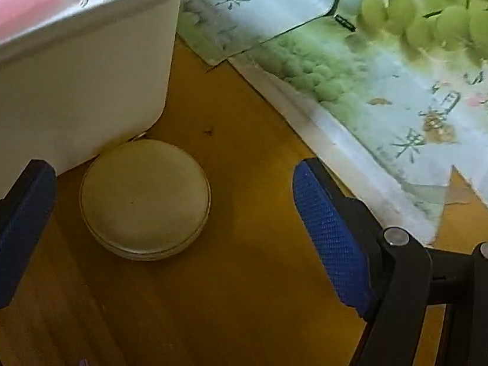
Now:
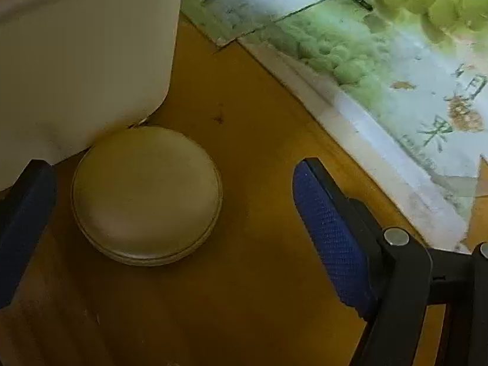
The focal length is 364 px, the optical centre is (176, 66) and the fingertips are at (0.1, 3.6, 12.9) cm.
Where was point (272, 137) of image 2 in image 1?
[256, 149]
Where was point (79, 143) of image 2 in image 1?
[86, 154]
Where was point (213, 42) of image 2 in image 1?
[205, 62]
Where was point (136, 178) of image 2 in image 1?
[137, 184]
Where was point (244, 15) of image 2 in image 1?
[234, 36]
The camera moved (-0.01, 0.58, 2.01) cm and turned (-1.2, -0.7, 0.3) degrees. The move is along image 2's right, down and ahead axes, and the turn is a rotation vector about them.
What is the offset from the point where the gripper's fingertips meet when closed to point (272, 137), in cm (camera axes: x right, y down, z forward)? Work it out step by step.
Same point in image 1: (256, 149)
Lens distortion: small
With the camera's turn undone = (256, 149) rotated by (1.2, 0.7, -0.3) degrees = (261, 141)
Parallax in x = 261 - 272 = -11 px
Pixels from centre = 261 - 176 = 85 px
Depth = (focal length × move right - pixels from centre × move ahead) / parallax = (364 × (-0.01) - 85 × 2.01) / (-11) = (-3.64 - 170.85) / (-11) = -174.49 / (-11) = 15.9 cm
Right of the camera ≈ 4.4 cm
Down from the camera ≈ 3.2 cm
From the fingertips = (right, down, depth) - fingertips = (4.4, 3.2, 15.9) - (0.1, 3.6, 12.9) = (4.3, -0.4, 3.0) cm
Is that point where the fingertips would close? no
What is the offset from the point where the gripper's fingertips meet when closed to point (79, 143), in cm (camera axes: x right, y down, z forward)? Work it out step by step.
Same point in image 1: (86, 154)
Lens distortion: small
With the camera's turn undone = (86, 154) rotated by (1.2, 0.7, -0.3) degrees = (92, 146)
Parallax in x = 92 - 79 = 13 px
Pixels from centre = 92 - 176 = -84 px
Depth = (focal length × move right - pixels from centre × move ahead) / parallax = (364 × (-0.01) - (-84) × 2.01) / 13 = (-3.64 - (-168.84)) / 13 = 165.2 / 13 = 12.7 cm
Right of the camera ≈ -3.5 cm
Down from the camera ≈ 2.8 cm
From the fingertips = (right, down, depth) - fingertips = (-3.5, 2.8, 12.7) - (0.1, 3.6, 12.9) = (-3.6, -0.8, -0.2) cm
Is that point where the fingertips would close? maybe
